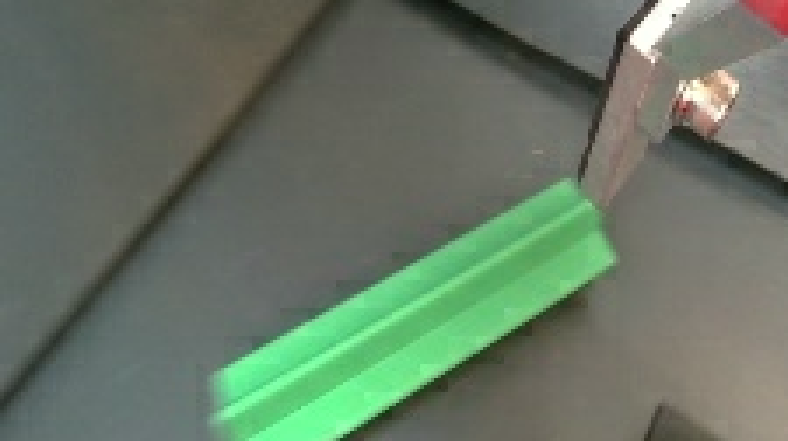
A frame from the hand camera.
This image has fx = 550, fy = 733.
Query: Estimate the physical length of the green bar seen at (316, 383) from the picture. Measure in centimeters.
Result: Roughly 15.3 centimeters.
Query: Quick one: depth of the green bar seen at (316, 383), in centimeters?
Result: Around 18.8 centimeters.
